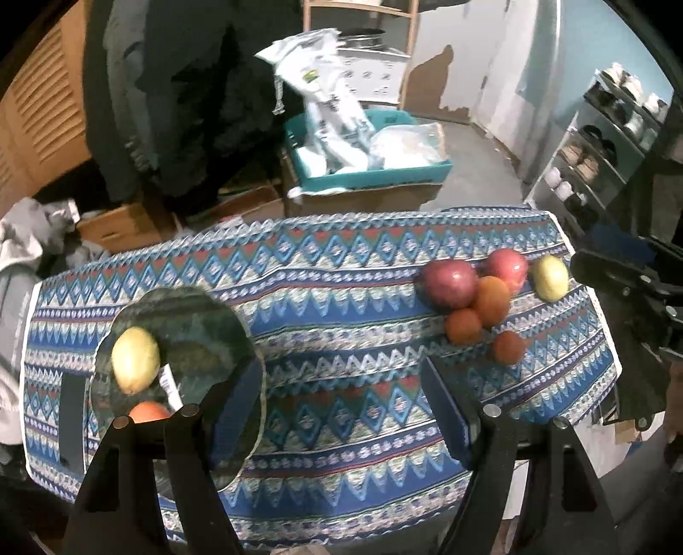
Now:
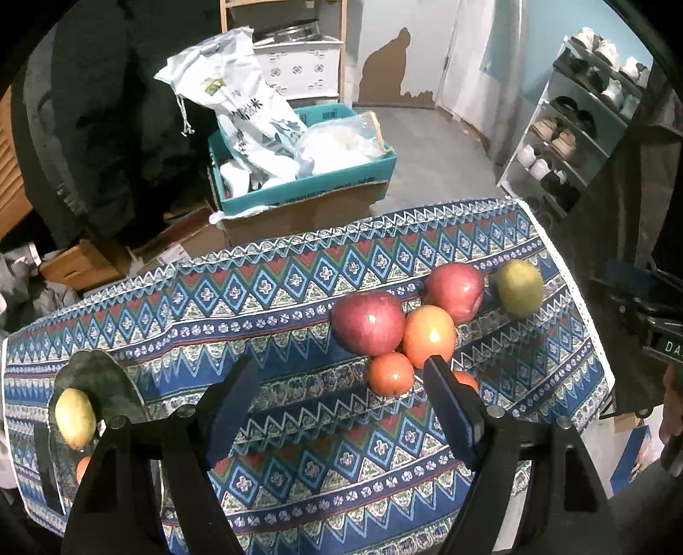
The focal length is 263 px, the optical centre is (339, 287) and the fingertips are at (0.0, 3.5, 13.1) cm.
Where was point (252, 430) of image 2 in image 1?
[351, 367]
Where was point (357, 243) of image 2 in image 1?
[434, 226]
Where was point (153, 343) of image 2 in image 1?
[247, 287]
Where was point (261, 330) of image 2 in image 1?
[360, 283]
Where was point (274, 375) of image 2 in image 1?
[372, 320]
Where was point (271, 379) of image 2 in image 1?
[370, 323]
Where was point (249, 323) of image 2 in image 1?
[349, 276]
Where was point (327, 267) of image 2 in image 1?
[411, 240]
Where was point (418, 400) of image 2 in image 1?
[479, 353]
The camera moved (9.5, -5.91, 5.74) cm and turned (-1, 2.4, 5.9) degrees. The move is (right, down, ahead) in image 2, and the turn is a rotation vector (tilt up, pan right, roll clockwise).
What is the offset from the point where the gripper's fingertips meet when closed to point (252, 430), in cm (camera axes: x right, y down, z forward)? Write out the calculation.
Match in image 1: (351, 367)
Lens distortion: too large to triangulate
Depth ≈ 21.6 cm
Right of the camera ≈ -8.4 cm
Down from the camera ≈ 13.8 cm
From the fingertips = (right, down, depth) - fingertips = (-8.4, 13.8, 21.6) - (0.0, 3.5, 13.1) = (-8.4, 10.3, 8.5) cm
If I closed now, would that point be between the fingertips? no
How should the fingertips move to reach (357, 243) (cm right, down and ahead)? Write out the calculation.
Match in image 1: (434, 226)
Lens distortion: too large to triangulate
Depth ≈ 31.5 cm
Right of the camera = (x - centre x) * depth / focal length = (357 - 339) * 31.5 / 263 = 2.2 cm
Down from the camera = (y - centre y) * depth / focal length = (243 - 287) * 31.5 / 263 = -5.3 cm
From the fingertips = (right, down, depth) - fingertips = (2.2, -5.3, 31.5) - (0.0, 3.5, 13.1) = (2.2, -8.8, 18.4) cm
If I closed now, would that point be between the fingertips? no
